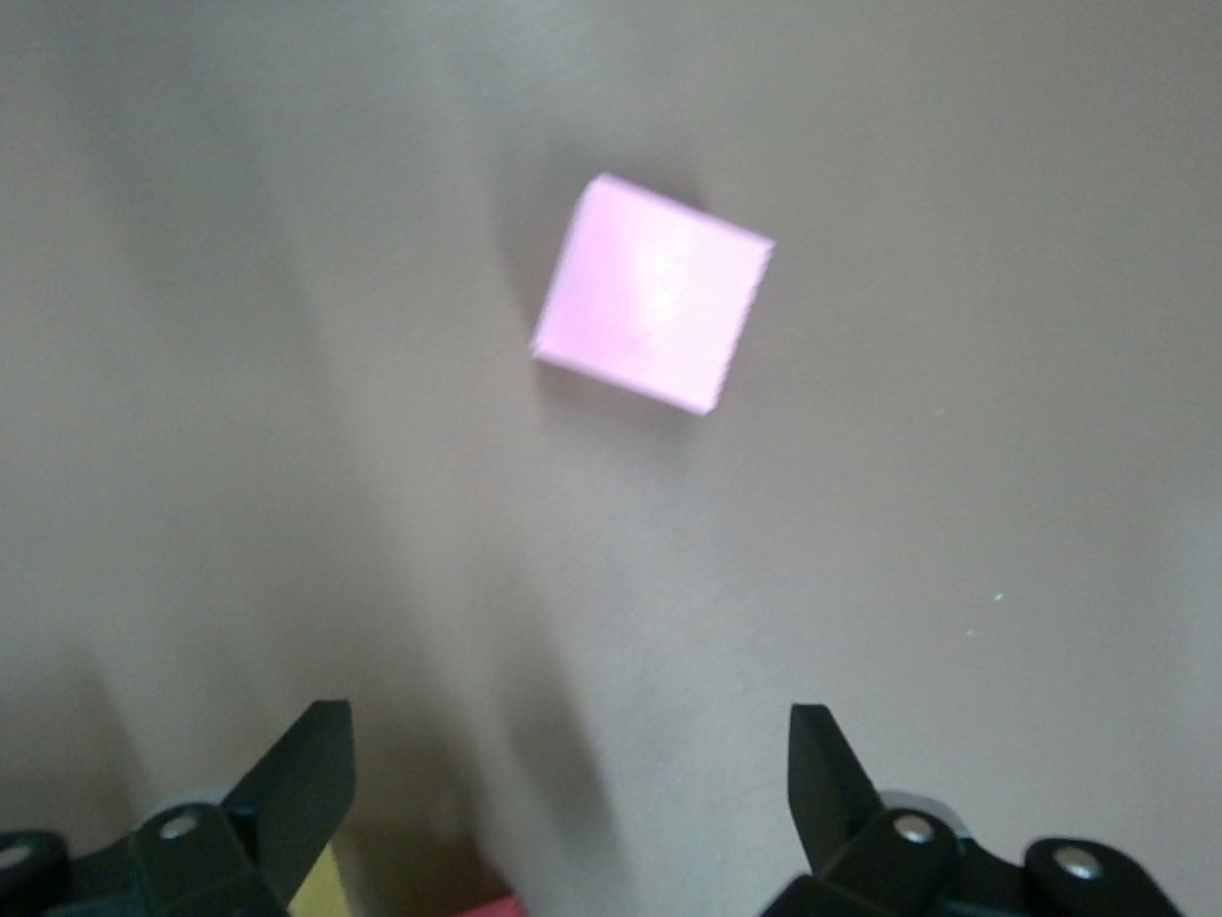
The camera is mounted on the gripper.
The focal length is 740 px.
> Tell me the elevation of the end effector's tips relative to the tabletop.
6.3 inches
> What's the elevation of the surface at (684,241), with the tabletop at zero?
2.3 inches
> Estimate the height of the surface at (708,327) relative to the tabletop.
2.3 inches
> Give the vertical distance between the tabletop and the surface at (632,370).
2.3 inches
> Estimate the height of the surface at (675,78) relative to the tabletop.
0.0 inches
